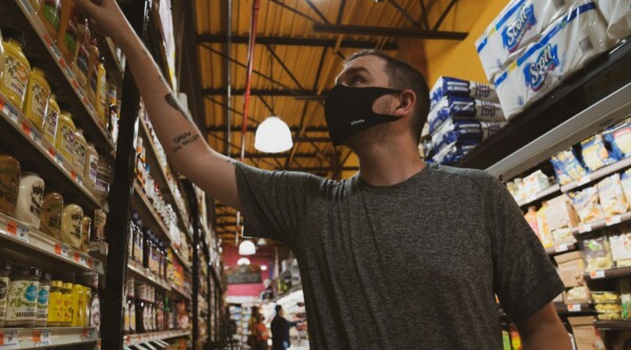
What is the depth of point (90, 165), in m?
1.893
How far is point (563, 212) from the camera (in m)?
3.545
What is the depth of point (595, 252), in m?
3.279
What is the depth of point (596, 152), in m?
3.242
